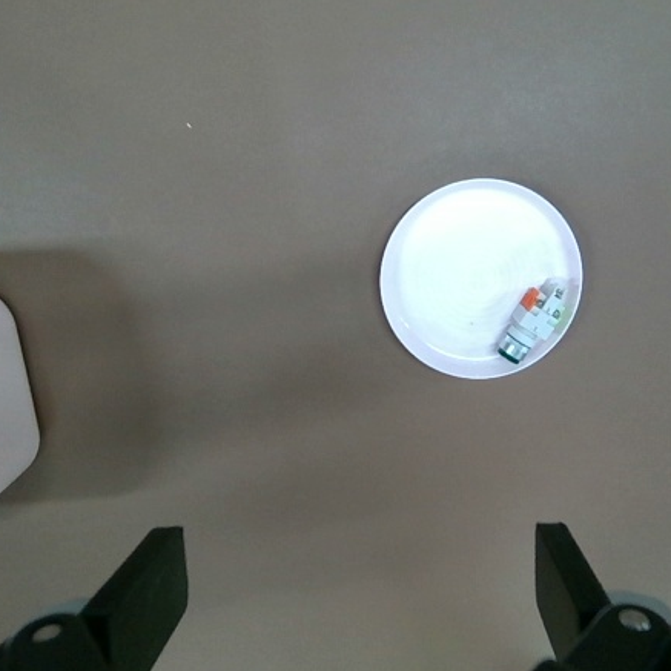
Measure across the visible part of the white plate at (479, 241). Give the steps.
Physical size ≈ 18.7 cm
Opposite edges: (433, 368), (527, 188)
Size in the image = √((527 − 433)² + (368 − 188)²) = 203 px
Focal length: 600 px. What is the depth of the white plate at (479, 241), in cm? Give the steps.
Depth = focal length × physical size ÷ size in the image = 600 × 18.7 ÷ 203 = 55.3 cm
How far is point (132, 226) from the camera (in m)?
0.550
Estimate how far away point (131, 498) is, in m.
0.612
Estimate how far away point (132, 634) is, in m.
0.119
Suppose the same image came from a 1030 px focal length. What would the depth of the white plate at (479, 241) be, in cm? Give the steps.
Depth = focal length × physical size ÷ size in the image = 1030 × 18.7 ÷ 203 = 94.9 cm
